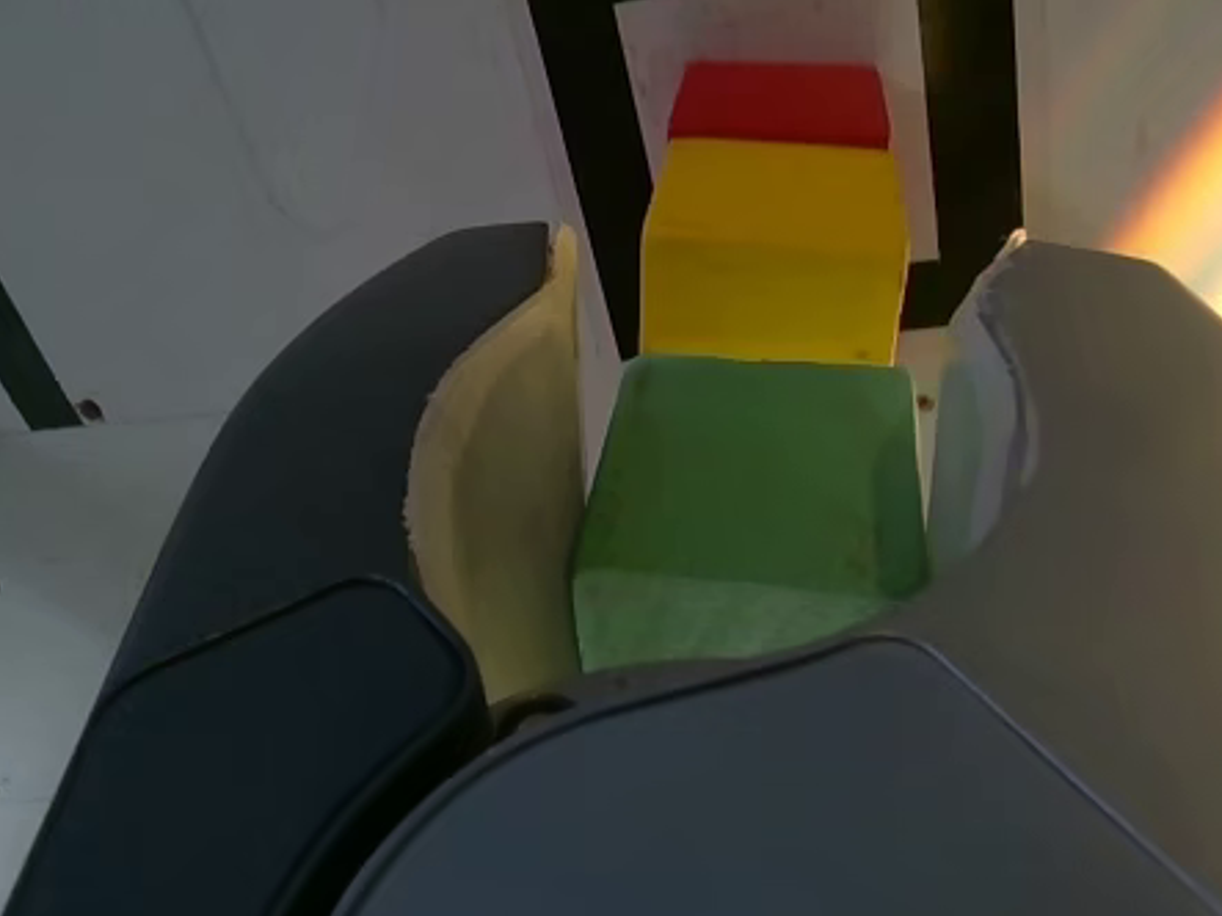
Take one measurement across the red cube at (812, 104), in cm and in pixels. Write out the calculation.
Actual size ≈ 4.1 cm
Opposite edges: (678, 99), (887, 107)
Apparent size = √((887 − 678)² + (107 − 99)²) = 209 px
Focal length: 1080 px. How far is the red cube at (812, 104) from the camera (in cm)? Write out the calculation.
Distance from the camera = focal length × actual size ÷ apparent size = 1080 × 4.1 ÷ 209 = 21.2 cm
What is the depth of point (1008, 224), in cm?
23.9
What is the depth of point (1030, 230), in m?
0.238
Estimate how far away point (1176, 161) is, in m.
0.225
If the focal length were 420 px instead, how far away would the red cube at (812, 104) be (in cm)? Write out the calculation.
Distance from the camera = focal length × actual size ÷ apparent size = 420 × 4.1 ÷ 209 = 8.2 cm
